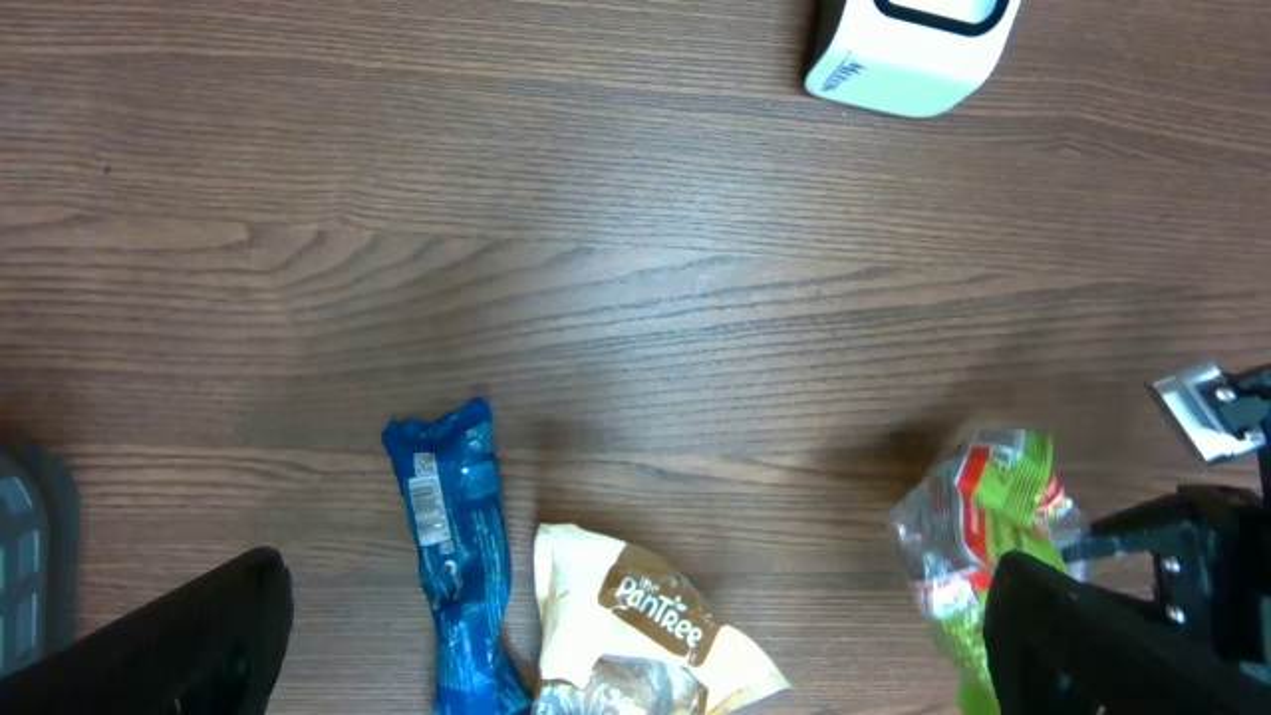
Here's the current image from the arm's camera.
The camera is 15 inches above the table.
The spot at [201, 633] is 12 inches above the table.
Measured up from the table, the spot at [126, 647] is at 12 inches.
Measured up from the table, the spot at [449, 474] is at 1 inch.
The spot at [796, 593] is 0 inches above the table.
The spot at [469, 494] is 1 inch above the table.
